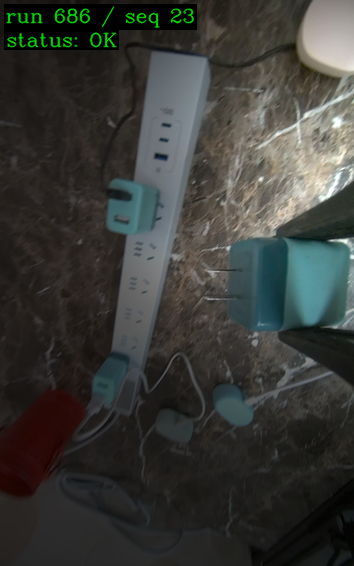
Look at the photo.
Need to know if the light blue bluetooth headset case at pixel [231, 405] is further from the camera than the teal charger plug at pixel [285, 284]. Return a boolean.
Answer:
True
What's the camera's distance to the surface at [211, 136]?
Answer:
Maybe 19.3 centimetres.
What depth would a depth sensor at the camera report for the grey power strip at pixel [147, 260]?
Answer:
Looks like 21.7 centimetres.
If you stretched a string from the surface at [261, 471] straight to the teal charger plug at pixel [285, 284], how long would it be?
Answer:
Around 43.2 centimetres.
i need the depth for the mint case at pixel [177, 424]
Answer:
The depth is 30.9 centimetres.
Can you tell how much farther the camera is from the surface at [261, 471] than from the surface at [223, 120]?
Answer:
15.9 centimetres farther.
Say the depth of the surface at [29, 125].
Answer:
Depth: 22.3 centimetres.
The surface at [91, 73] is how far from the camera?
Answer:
Looks like 19.5 centimetres.
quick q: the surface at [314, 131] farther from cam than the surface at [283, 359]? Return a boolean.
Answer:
False
